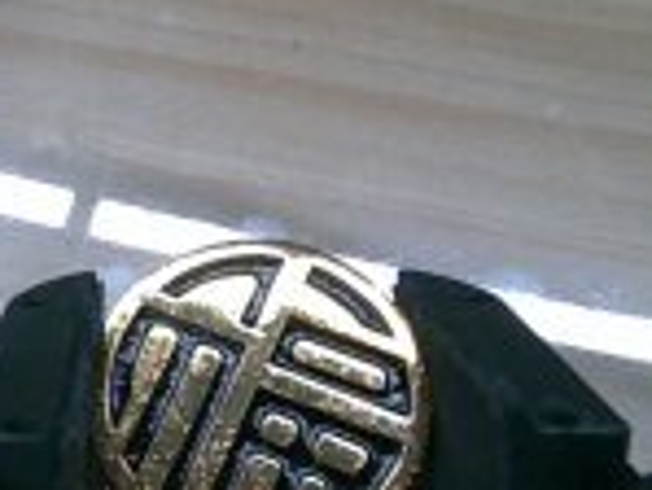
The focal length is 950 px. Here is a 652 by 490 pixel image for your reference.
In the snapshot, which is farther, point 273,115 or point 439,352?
point 273,115

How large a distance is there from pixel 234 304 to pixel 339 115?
0.17 meters

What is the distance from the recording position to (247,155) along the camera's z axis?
0.25 meters

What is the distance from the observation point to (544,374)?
0.268 ft

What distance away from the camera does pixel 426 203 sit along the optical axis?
0.25m

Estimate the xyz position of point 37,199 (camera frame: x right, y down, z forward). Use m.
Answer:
(-0.075, -0.012, 0.241)

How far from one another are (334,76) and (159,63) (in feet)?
0.16

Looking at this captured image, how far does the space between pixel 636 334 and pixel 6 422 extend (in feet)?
0.63

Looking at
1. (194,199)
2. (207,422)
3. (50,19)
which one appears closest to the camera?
(207,422)

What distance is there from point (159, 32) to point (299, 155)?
57 mm

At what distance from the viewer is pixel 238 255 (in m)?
0.09

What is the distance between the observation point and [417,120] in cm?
25.9

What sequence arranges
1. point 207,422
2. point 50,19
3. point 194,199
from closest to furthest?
point 207,422, point 194,199, point 50,19

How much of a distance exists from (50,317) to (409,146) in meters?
0.17

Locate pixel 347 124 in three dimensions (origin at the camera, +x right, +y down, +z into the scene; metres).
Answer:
(0.005, -0.032, 0.257)

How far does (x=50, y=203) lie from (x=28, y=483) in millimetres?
182

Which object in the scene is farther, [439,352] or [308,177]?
[308,177]

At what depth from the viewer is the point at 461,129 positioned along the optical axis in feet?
0.85

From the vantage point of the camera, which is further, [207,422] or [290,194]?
[290,194]

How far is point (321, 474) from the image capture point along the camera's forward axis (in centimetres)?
8.5

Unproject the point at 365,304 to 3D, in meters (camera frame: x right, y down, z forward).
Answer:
(0.003, 0.006, 0.093)

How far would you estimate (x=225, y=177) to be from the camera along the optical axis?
24.7cm

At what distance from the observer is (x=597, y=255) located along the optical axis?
0.24 m
